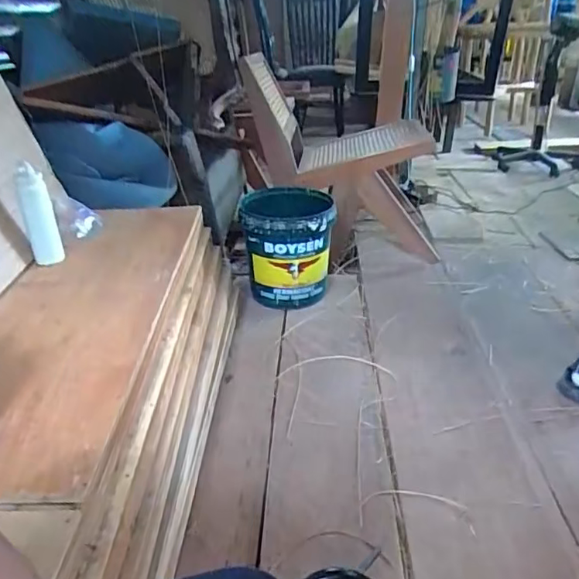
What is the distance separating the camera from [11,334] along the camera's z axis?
3.633ft

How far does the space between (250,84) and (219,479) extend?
1.305 m

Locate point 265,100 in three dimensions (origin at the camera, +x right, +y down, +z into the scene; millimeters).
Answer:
(-80, -646, 1894)

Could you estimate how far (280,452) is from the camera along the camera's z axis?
119.4cm

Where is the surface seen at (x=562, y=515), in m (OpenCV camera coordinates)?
(0.520, 0.430, 1.020)

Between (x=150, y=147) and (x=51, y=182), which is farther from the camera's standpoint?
(x=150, y=147)

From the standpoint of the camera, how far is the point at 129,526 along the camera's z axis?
78.9 centimetres

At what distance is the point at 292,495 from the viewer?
3.603ft

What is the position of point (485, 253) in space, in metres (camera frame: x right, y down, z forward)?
(0.771, -0.141, 2.142)

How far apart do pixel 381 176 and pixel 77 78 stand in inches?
41.14

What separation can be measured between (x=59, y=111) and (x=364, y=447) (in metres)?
1.271

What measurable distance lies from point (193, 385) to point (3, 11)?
1.305 m

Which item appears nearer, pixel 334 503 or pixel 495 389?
pixel 334 503

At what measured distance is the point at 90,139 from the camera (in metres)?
1.640

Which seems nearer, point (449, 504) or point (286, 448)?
point (449, 504)

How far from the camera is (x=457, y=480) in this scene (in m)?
1.101

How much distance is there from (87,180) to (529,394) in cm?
137.4

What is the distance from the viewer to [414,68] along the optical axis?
2607 mm

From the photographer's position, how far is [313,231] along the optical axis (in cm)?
164.1

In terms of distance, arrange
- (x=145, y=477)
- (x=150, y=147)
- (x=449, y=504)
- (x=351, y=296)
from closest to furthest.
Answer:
(x=145, y=477), (x=449, y=504), (x=150, y=147), (x=351, y=296)

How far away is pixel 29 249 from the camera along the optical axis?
1325mm

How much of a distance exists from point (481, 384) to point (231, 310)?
0.727 metres

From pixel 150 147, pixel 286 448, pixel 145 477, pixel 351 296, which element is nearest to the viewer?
pixel 145 477
